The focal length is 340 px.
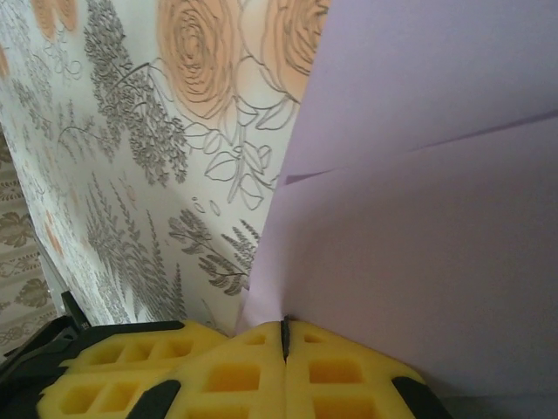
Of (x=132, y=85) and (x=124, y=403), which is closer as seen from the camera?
(x=124, y=403)

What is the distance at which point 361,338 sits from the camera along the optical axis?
75 mm

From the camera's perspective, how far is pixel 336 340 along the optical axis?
7.7 cm

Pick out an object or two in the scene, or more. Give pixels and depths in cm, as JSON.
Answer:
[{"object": "lilac paper", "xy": [418, 227], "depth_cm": 5.9}]

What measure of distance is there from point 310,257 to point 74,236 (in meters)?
0.291

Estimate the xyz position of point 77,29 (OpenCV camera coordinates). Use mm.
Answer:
(-90, -79, 148)

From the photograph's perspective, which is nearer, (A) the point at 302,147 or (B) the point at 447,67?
(B) the point at 447,67

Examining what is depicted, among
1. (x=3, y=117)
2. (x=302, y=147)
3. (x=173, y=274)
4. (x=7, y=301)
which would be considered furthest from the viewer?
(x=7, y=301)

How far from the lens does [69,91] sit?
18.4 cm

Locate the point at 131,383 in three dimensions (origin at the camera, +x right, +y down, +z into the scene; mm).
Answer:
(-44, 51, 99)

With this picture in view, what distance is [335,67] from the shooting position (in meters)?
0.061

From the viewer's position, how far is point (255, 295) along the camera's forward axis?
0.334 ft

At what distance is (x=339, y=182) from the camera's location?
6.8 centimetres

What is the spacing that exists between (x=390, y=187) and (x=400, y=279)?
1.8 cm

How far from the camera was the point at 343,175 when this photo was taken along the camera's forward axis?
6.7 centimetres

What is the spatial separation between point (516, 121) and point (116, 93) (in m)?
0.139

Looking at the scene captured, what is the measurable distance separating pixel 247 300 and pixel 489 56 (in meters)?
0.087

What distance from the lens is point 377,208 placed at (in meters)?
0.063
